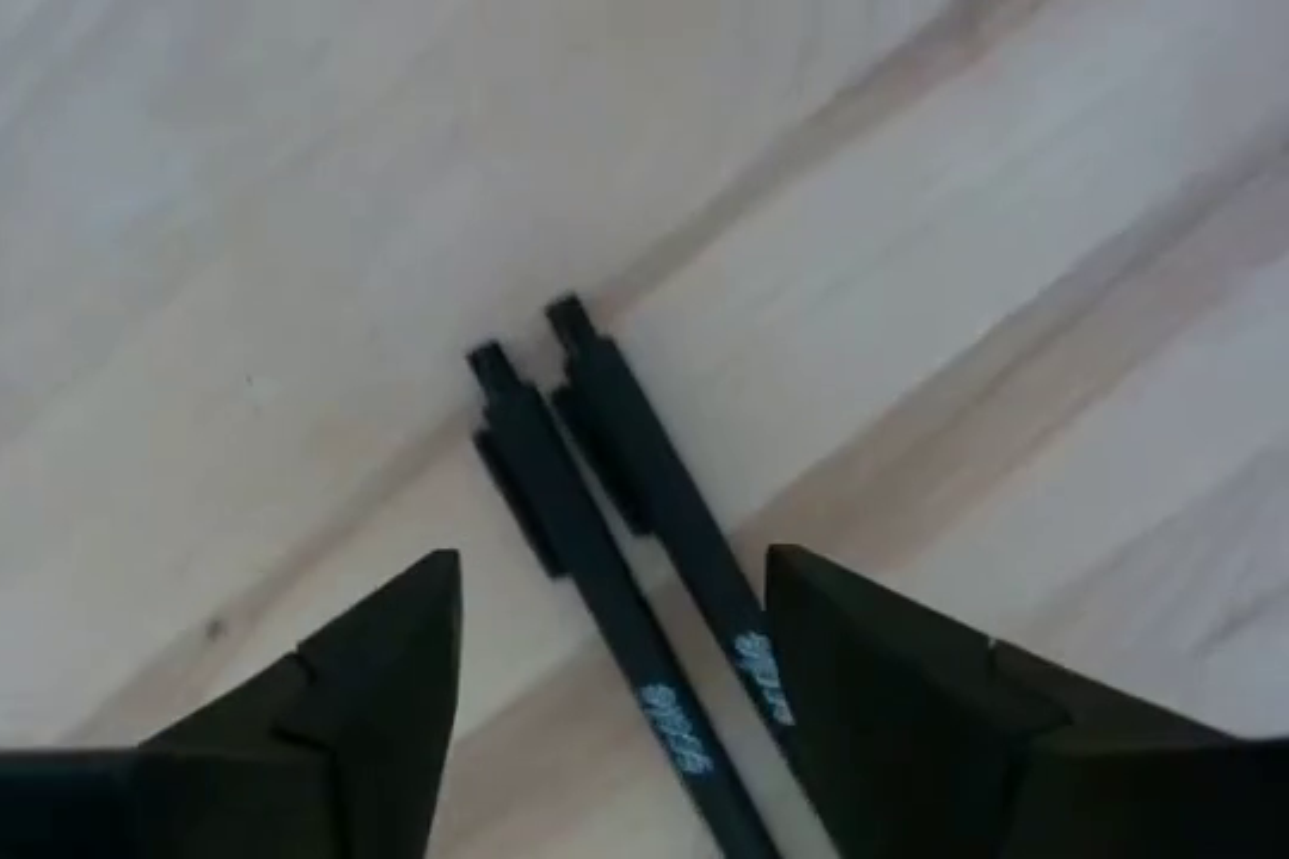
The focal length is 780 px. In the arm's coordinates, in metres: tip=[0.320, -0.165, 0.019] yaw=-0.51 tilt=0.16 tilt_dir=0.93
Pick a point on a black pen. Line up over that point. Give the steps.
Black pen: at (602, 404)
Spot straight below the gripper: (592, 522)
Gap right in the picture ≈ 0.001 m
Gap up in the picture ≈ 0.020 m
Picture right, in the arm's axes = (cos(yaw), sin(yaw)) = (cos(-0.51), sin(-0.51)) = (0.873, -0.488)
Picture up, in the arm's axes = (-sin(yaw), cos(yaw)) = (0.488, 0.873)
Move = gap right × picture right + gap up × picture up = 0.001 × (0.873, -0.488) + 0.020 × (0.488, 0.873) = (0.011, 0.017) m
New position = tip + move = (0.320, -0.165) + (0.011, 0.017) = (0.331, -0.148) m
Distance to move = √(0.011² + 0.017²) = 0.02025 m
Lined up before moving (within 0.02 m)? 0.02025 ≥ 0.02, so no
